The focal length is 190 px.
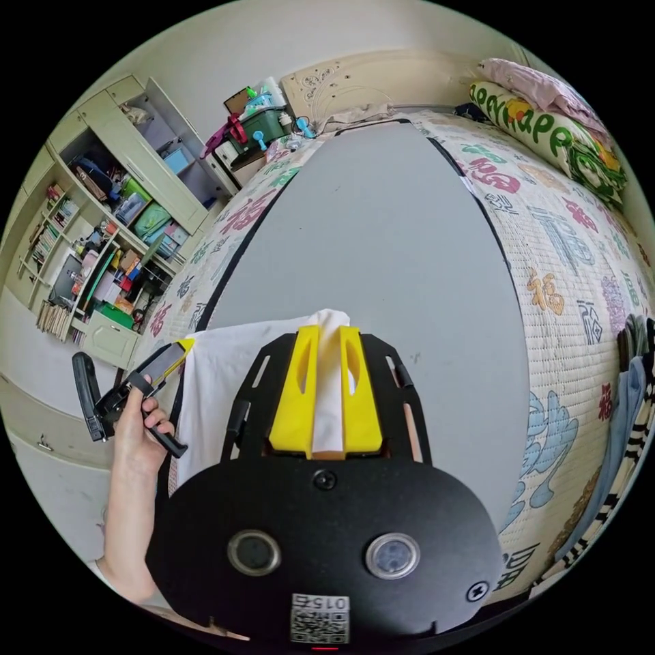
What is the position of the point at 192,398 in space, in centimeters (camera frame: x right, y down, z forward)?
(-31.0, 15.4, 37.0)

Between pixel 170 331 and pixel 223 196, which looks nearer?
pixel 170 331

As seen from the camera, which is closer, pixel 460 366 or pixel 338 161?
pixel 460 366

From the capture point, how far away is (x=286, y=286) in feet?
1.36

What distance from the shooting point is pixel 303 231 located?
48.9 cm

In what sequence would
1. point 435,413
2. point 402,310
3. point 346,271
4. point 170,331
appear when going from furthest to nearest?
point 170,331 → point 346,271 → point 402,310 → point 435,413

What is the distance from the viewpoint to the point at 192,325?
545mm

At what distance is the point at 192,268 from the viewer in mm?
788

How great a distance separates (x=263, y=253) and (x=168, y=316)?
0.55 metres

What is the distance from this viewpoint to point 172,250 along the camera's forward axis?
247.4 centimetres

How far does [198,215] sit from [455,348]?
4000 mm

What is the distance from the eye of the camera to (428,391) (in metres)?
0.23

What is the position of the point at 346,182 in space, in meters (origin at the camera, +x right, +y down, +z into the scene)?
(0.076, -0.519, 0.549)

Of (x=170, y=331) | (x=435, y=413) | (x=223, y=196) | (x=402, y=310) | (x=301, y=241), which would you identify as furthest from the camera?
(x=223, y=196)

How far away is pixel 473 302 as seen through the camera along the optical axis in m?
0.25

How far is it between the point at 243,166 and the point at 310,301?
261.1cm

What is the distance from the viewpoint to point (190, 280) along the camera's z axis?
2.376 feet

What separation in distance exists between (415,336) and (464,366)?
0.277ft

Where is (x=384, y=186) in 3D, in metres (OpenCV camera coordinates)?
(0.179, -0.434, 0.462)

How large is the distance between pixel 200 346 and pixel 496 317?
601mm

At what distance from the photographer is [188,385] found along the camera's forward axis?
15.17 inches

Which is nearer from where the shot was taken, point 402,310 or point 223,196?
point 402,310

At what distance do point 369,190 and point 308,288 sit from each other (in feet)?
1.25
